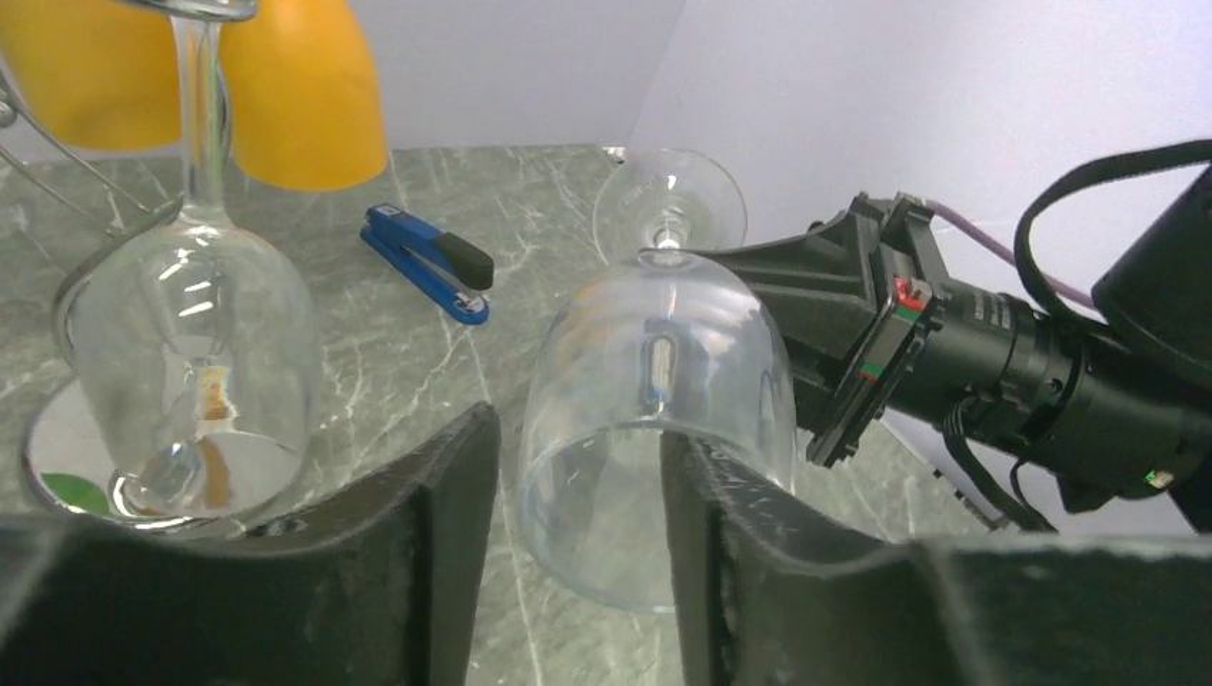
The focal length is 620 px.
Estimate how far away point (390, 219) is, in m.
0.570
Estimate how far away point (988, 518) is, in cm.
64.5
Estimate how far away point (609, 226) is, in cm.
26.3
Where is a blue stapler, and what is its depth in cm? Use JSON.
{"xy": [430, 256], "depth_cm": 55.5}
